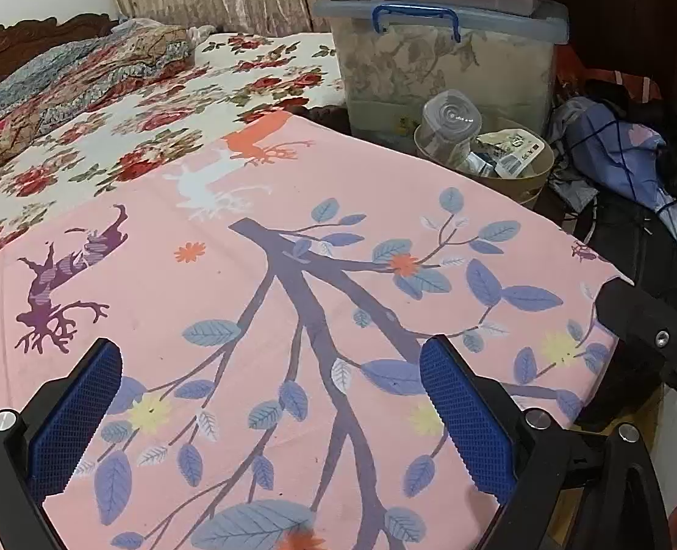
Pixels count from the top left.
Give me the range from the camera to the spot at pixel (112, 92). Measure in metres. About 1.178 metres
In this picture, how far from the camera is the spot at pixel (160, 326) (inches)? About 11.2 inches
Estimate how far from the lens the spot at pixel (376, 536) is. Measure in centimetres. About 17.3 centimetres
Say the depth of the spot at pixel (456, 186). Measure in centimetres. About 39.7 centimetres
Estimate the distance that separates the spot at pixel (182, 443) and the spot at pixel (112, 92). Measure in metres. About 1.513 metres
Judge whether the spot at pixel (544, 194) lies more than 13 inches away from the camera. Yep
